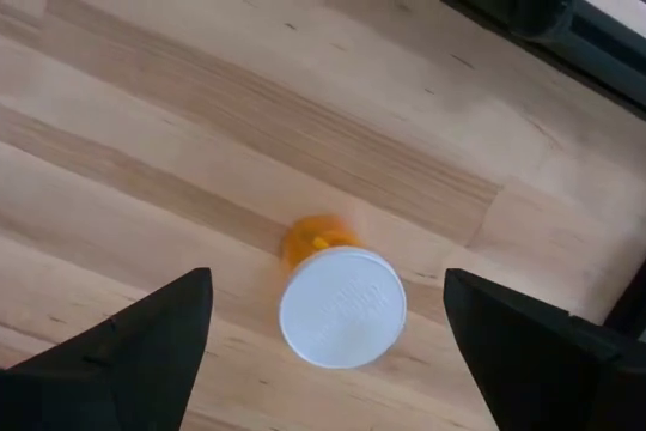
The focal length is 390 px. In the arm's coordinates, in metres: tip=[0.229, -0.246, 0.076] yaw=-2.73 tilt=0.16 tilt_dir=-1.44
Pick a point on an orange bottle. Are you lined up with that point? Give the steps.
Orange bottle: at (340, 303)
Where the gripper would land: (327, 257)
Gap right in the picture ≈ 0.005 m
Gap up in the picture ≈ -0.016 m
Picture right, in the arm's axes = (cos(yaw), sin(yaw)) = (cos(-2.73), sin(-2.73)) = (-0.916, -0.400)
Picture up, in the arm's axes = (-sin(yaw), cos(yaw)) = (0.400, -0.916)
Move = gap right × picture right + gap up × picture up = 0.005 × (-0.916, -0.400) + (-0.016) × (0.400, -0.916) = (-0.011, 0.013) m
New position = tip + move = (0.229, -0.246) + (-0.011, 0.013) = (0.218, -0.233) m
Distance to move = √((-0.011)² + 0.013²) = 0.017 m
Lined up (within 0.02 m)? 0.017 < 0.02, so yes
